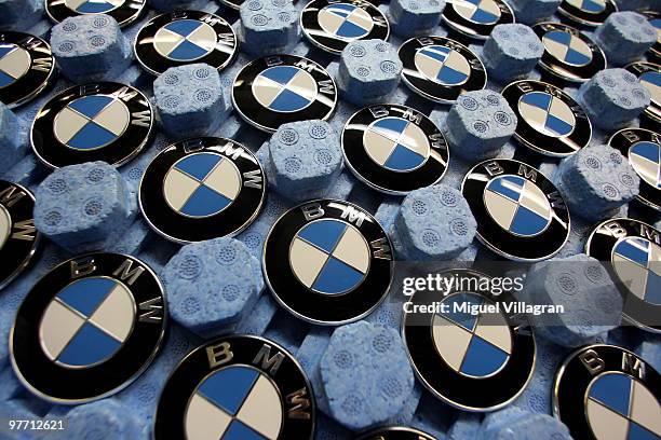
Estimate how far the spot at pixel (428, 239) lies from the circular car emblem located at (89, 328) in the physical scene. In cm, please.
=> About 17.2 cm
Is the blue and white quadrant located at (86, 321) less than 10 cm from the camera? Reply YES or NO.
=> NO
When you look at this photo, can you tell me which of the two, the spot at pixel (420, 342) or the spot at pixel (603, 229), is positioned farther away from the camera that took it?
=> The spot at pixel (603, 229)
